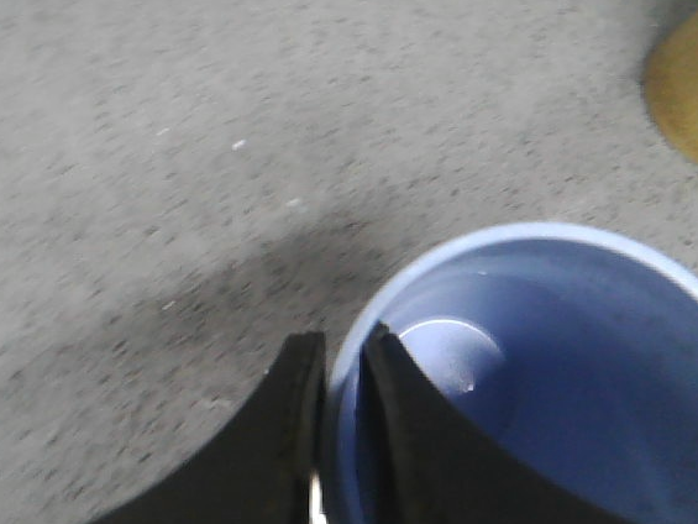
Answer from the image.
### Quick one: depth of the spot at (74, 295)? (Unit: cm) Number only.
24.3

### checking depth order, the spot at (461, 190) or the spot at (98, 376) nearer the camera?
spot at (98, 376)

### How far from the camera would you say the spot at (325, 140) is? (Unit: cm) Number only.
27.1

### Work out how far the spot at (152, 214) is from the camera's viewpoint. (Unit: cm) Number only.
25.4

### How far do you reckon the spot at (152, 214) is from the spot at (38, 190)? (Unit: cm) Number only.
4.7

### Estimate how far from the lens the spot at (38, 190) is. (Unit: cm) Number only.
24.9

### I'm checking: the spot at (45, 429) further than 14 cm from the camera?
yes

